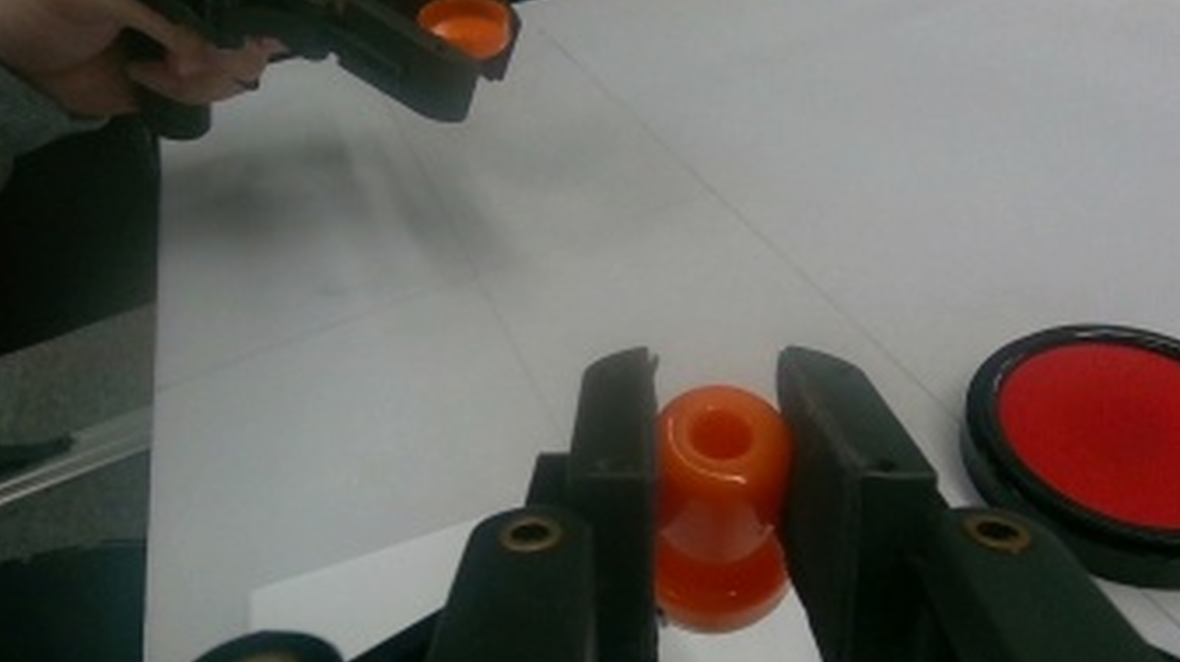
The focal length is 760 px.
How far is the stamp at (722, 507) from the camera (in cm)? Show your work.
True size ≈ 3.1 cm
Edges: (719, 632), (726, 387)
Size in the image = √((726 − 719)² + (632 − 387)²) = 245 px
Depth = focal length × true size ÷ size in the image = 760 × 3.1 ÷ 245 = 9.6 cm
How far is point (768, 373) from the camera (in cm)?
21.5
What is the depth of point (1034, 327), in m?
0.22
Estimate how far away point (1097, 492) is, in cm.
16.2
